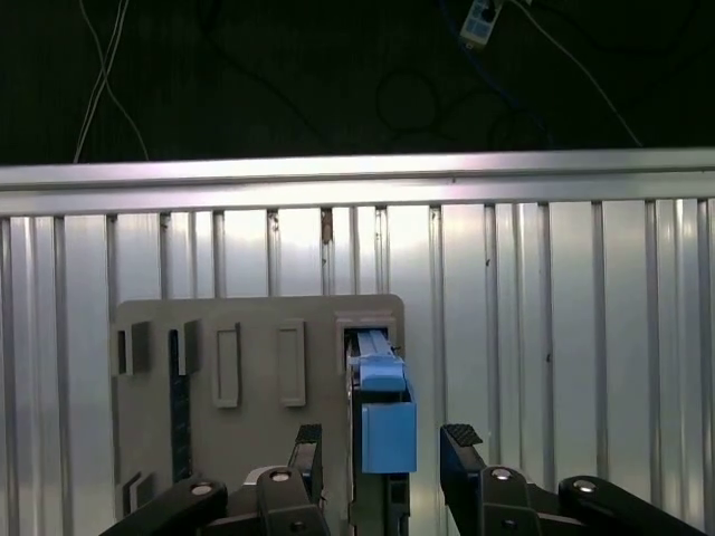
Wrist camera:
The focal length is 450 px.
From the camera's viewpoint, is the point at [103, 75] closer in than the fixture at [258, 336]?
No

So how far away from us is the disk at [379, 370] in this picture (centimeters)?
Roughly 16.4 cm.

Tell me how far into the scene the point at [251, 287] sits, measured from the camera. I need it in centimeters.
The point at [251, 287] sits about 32.4 cm away.

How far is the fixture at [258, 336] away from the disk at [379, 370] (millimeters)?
They're about 170 mm apart.

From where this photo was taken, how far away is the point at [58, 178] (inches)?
It's about 12.8 in away.

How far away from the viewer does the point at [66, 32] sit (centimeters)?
About 116.4 cm.

